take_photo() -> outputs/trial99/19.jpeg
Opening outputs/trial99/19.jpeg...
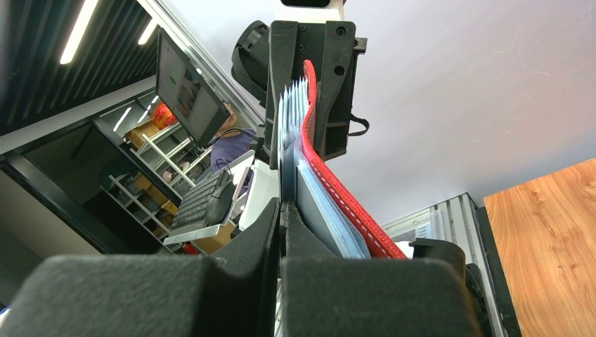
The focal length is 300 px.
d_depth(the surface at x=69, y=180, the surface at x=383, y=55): 3.37 m
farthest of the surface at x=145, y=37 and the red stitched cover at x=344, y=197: The surface at x=145, y=37
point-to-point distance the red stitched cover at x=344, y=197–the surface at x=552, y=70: 0.61 m
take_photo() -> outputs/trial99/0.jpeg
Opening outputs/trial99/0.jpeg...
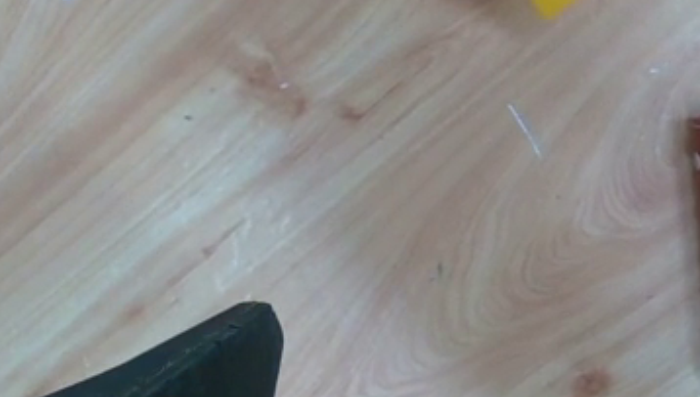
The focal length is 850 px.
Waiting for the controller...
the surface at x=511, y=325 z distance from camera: 0.32 m
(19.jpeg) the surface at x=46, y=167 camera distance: 3.66 m
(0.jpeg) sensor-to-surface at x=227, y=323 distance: 0.14 m
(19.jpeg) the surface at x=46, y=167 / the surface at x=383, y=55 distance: 4.45 m
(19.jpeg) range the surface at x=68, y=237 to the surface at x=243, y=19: 3.94 m
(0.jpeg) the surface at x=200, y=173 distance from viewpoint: 0.33 m
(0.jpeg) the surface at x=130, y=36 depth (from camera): 0.33 m
